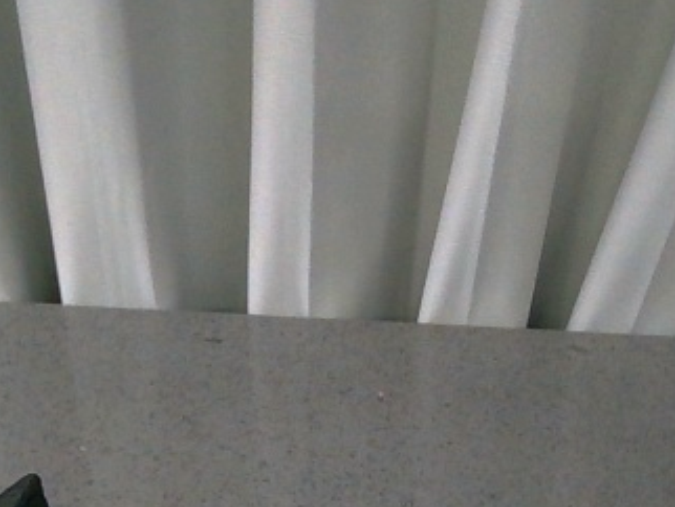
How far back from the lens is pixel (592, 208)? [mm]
636 millimetres.
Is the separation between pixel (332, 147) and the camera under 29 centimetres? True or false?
False.
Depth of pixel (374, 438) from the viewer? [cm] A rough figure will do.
54 centimetres.
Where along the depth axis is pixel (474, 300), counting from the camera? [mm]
655 millimetres.
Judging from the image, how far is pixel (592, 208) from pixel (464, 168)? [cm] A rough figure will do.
11 centimetres.
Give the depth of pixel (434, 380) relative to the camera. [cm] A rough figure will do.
60 centimetres.
